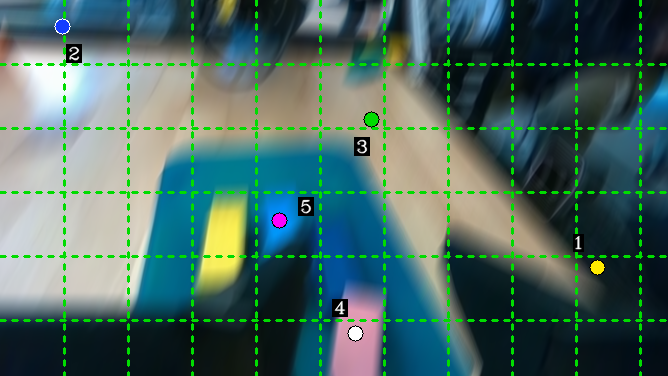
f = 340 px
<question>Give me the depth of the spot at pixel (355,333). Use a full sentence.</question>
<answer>Looking through the camera, the spot at pixel (355,333) is about 181 mm away.</answer>
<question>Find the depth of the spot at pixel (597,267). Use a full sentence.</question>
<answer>The camera sees the spot at pixel (597,267) at a depth of 260 mm.</answer>
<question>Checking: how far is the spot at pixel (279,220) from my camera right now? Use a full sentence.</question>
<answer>From the lens, the spot at pixel (279,220) is about 221 mm away.</answer>
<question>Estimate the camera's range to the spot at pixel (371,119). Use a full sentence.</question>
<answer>From where the picture was taken, the spot at pixel (371,119) is about 424 mm away.</answer>
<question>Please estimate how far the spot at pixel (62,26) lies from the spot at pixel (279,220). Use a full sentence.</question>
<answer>The real-world distance between the spot at pixel (62,26) and the spot at pixel (279,220) is approximately 567 mm.</answer>
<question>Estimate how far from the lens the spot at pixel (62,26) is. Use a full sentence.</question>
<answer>In camera coordinates, the spot at pixel (62,26) has a depth of 523 mm.</answer>
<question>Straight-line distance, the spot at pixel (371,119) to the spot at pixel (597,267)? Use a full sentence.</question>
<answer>Measured in 3D, the distance from the spot at pixel (371,119) to the spot at pixel (597,267) is 274 mm.</answer>
